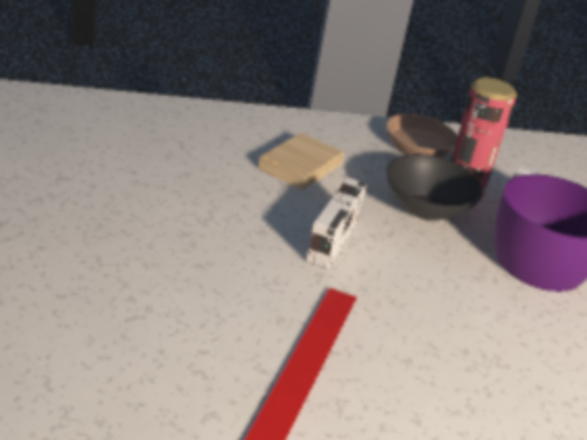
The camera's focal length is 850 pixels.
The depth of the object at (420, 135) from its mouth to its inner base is 1.7 cm.
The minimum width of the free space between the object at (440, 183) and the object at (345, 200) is 3.7 cm.
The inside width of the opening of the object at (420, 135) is 9.4 cm.
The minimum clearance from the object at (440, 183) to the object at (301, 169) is 7.3 cm.
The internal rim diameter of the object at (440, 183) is 10.8 cm.
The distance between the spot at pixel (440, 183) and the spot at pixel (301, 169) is 17.0 cm.
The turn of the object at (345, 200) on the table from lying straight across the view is 69 deg.
